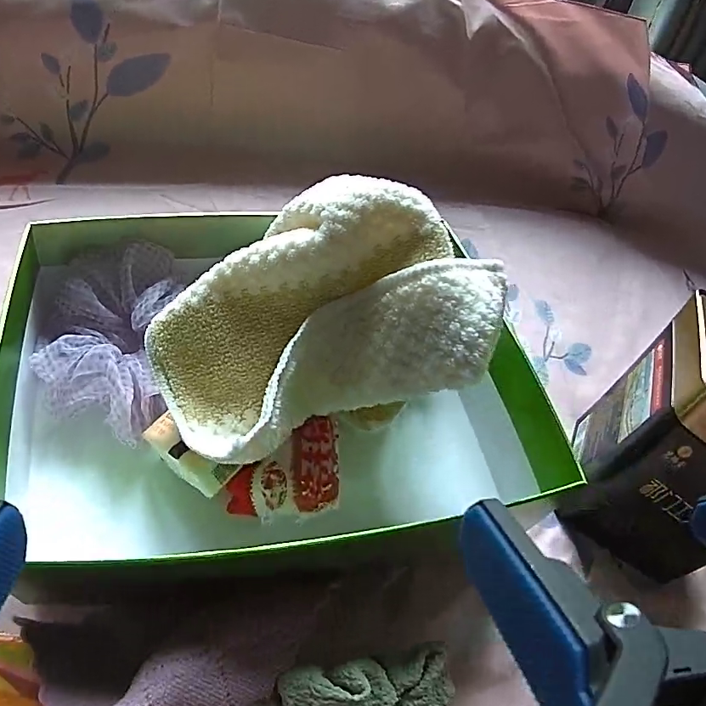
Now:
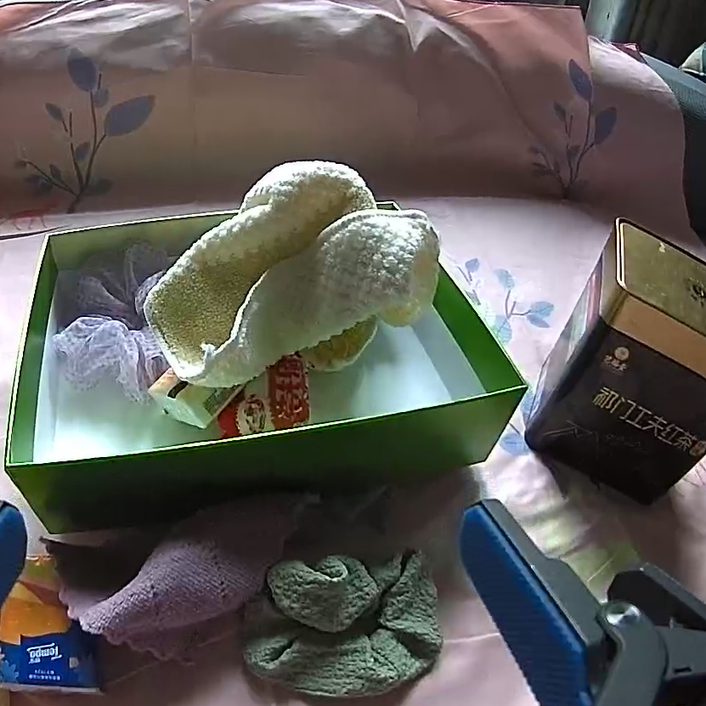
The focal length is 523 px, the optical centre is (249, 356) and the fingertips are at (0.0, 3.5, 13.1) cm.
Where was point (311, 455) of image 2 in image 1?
[342, 556]
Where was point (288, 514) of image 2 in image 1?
[304, 617]
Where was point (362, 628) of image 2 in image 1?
out of view
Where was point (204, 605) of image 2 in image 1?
out of view
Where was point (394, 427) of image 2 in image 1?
[442, 531]
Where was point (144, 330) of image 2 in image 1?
[140, 355]
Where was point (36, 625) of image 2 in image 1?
out of view
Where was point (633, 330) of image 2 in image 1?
[702, 431]
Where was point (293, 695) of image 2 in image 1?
out of view
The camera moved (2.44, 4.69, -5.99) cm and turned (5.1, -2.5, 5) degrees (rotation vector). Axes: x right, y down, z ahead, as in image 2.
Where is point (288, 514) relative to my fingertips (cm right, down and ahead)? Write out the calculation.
In image 1: (304, 617)
Lens distortion: too large to triangulate
Depth by eye ~ 25.2 cm
Right of the camera ~ 1.9 cm
Down from the camera ~ 7.9 cm
From the fingertips = (right, down, depth) - fingertips = (1.9, 7.9, 25.2) - (0.0, 3.5, 13.1) = (1.9, 4.4, 12.1) cm
Would closing now pinch that exact spot? no
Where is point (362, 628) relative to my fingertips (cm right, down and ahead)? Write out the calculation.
In image 1: out of view, so can't triangulate
Depth by eye ~ 23.3 cm
Right of the camera ~ 5.7 cm
Down from the camera ~ 13.7 cm
From the fingertips = (right, down, depth) - fingertips = (5.7, 13.7, 23.3) - (0.0, 3.5, 13.1) = (5.7, 10.2, 10.2) cm
Would closing now pinch that exact spot? no
